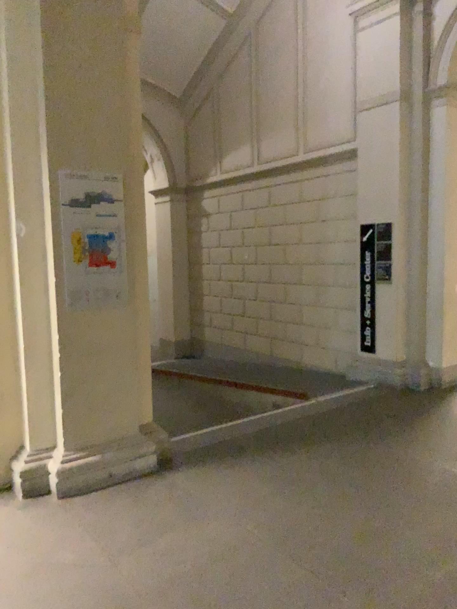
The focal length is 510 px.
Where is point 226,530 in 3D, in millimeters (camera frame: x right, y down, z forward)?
(-18, 1262, 2844)

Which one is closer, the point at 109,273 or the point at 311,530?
the point at 311,530

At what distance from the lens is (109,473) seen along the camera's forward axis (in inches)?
136

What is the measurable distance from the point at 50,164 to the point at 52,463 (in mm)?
1903

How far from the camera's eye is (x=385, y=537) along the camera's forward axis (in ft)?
9.00

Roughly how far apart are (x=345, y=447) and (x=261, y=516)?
121 cm

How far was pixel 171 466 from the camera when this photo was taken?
3.69m

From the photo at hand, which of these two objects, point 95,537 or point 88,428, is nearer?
point 95,537

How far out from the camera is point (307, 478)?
3.46m

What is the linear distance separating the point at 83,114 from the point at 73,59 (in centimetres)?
33

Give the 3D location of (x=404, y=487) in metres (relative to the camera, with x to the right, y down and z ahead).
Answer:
(1.13, 1.19, 3.30)

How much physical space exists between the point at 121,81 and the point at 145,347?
1.81 m

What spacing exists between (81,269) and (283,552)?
207 centimetres

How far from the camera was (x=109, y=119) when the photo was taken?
340 cm

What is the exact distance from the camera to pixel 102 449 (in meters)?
3.47

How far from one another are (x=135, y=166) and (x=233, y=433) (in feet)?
7.32

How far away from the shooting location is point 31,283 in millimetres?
3305

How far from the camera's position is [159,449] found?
12.0ft

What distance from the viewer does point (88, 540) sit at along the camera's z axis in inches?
109

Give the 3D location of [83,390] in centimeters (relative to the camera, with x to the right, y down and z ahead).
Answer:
(-97, 58, 341)
